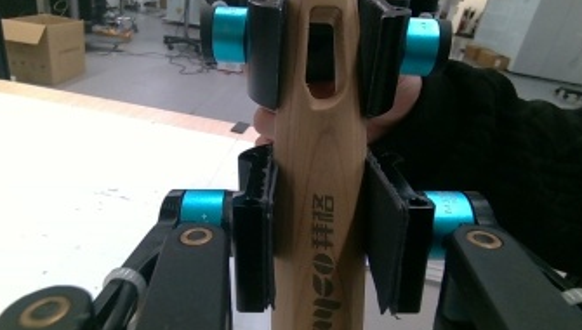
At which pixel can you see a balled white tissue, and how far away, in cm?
balled white tissue not found
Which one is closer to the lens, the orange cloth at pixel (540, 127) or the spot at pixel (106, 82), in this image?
not in the image
At which pixel can you see a wooden handle, and how far away, in cm?
(317, 212), 8.0cm
